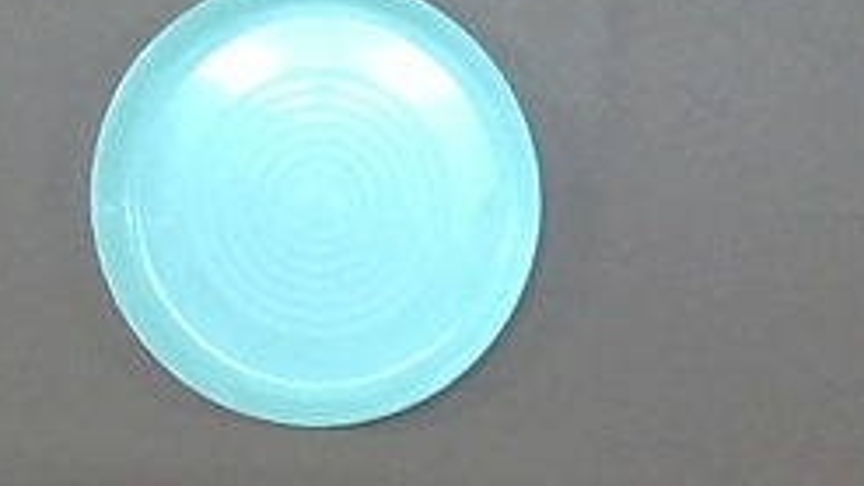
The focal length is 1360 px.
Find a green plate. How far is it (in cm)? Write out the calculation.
Position in the image: (316, 197)
Edges: (92, 201), (540, 201)
Apparent size = 540 - 92 = 448 px
Actual size ≈ 18.8 cm
Distance from the camera = focal length * actual size / apparent size = 1360 * 18.8 / 448 = 57.1 cm
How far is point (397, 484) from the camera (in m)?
0.593
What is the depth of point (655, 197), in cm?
57.4
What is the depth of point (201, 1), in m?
0.566
